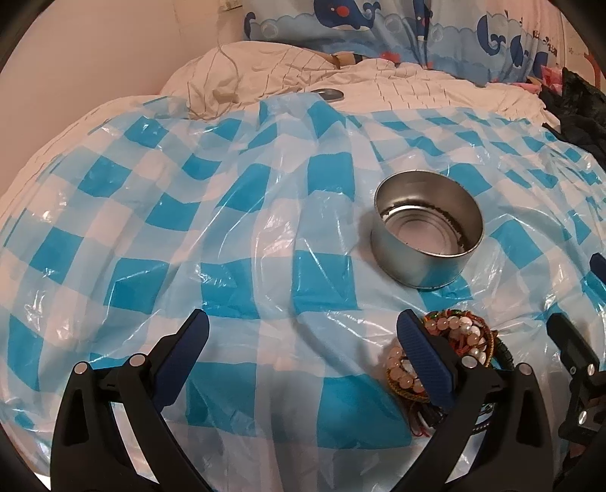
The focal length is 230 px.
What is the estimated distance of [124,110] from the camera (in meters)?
0.254

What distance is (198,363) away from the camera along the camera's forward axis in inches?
5.48

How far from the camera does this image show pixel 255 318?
7.33 inches

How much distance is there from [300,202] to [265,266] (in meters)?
0.068

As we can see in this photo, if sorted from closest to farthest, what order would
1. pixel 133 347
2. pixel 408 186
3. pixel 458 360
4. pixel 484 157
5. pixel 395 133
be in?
1. pixel 458 360
2. pixel 133 347
3. pixel 408 186
4. pixel 484 157
5. pixel 395 133

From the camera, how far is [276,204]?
0.722ft

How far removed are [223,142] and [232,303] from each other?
0.957 feet

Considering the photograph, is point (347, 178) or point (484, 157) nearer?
point (347, 178)

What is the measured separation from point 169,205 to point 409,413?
0.306 metres

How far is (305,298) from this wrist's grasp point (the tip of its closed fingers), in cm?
4.3

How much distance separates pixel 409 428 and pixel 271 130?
34.7cm

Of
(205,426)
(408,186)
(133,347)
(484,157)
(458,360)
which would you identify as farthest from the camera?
(484,157)

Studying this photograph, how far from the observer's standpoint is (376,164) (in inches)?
9.82

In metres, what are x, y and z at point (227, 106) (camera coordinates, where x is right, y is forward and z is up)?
(-0.214, 0.568, 0.406)

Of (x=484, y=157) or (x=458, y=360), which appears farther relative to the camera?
(x=484, y=157)

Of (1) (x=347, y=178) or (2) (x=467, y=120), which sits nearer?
(1) (x=347, y=178)

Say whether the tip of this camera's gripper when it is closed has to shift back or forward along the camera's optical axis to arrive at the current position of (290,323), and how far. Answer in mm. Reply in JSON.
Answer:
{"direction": "forward", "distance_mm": 41}

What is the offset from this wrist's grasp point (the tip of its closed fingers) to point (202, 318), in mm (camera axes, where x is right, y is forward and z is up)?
(-49, -26, -1)

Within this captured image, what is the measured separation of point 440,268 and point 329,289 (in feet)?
0.286

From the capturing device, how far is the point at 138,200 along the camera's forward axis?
0.217m

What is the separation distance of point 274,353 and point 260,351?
0.011m

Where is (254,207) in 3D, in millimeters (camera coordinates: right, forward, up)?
(-47, 230, 40)

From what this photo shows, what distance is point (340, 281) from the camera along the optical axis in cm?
18.3

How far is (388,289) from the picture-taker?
0.180 m

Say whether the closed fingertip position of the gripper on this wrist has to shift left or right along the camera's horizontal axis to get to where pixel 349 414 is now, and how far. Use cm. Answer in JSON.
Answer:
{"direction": "right", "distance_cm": 2.8}

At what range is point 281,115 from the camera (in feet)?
1.016

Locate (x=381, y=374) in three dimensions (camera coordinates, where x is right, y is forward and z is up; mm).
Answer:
(53, 129, -83)
